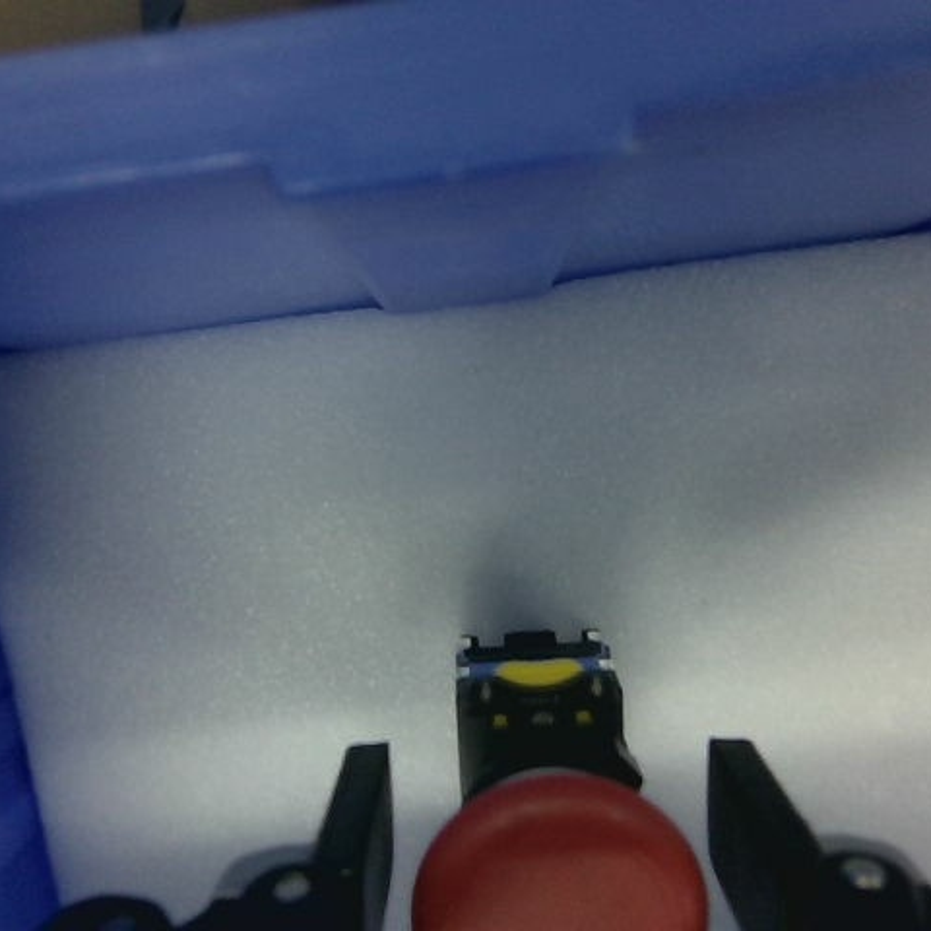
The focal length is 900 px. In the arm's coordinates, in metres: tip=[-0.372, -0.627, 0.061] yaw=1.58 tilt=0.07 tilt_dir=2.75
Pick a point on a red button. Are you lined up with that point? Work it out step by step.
Red button: at (553, 862)
Spot straight below the gripper: (547, 790)
Offset right in the image ≈ -0.004 m
Offset up in the image ≈ 0.010 m, ignoring height (the point only appears below the landing spot because of the viewpoint)
Image right, in the arm's axes = (cos(yaw), sin(yaw)) = (cos(1.58), sin(1.58)) = (-0.009, 1.000)
Image up, in the arm's axes = (-sin(yaw), cos(yaw)) = (-1.000, -0.009)
Move = offset right × image right + offset up × image up = -0.004 × (-0.009, 1.000) + 0.010 × (-1.000, -0.009) = (-0.010, -0.004) m
New position = tip + move = (-0.372, -0.627) + (-0.010, -0.004) = (-0.382, -0.631) m
Distance to move = √((-0.010)² + (-0.004)²) = 0.011 m
Lined up (within 0.02 m)? 0.011 < 0.02, so yes
